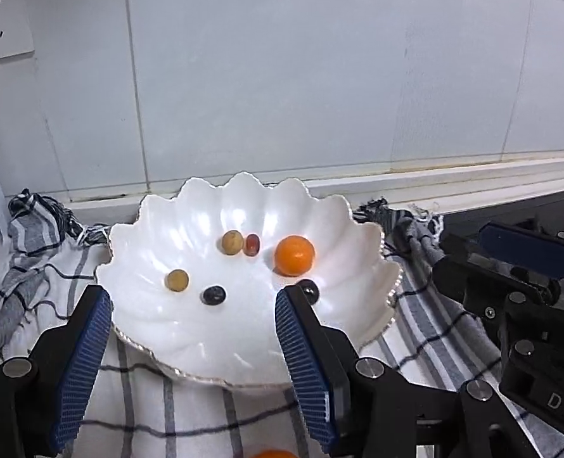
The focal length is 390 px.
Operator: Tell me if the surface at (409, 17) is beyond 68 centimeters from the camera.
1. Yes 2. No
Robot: 2
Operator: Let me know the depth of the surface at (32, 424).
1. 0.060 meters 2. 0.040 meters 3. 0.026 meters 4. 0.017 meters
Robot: 1
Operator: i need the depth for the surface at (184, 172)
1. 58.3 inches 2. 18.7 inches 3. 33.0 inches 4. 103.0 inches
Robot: 2
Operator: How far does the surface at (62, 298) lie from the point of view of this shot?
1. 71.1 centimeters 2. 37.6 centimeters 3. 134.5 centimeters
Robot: 2
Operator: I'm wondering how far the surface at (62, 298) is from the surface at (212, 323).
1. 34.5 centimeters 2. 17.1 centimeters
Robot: 2
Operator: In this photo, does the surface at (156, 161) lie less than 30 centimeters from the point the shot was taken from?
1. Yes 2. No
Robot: 2
